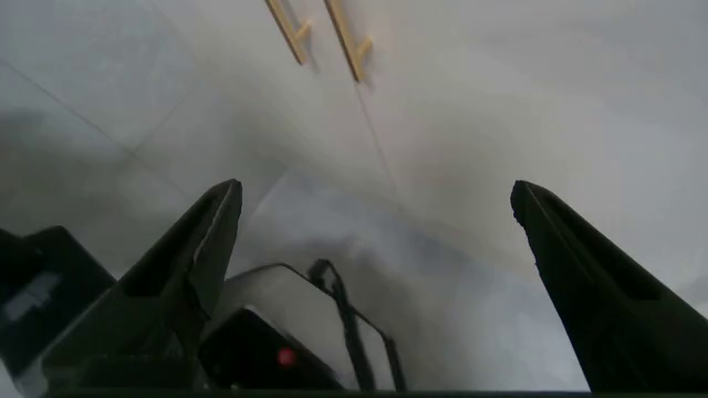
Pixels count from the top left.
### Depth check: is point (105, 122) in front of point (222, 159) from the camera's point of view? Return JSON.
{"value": true}

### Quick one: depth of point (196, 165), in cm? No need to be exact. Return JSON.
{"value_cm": 82}

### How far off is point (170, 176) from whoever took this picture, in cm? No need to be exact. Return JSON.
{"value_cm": 79}

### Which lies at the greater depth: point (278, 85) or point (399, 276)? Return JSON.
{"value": "point (399, 276)"}

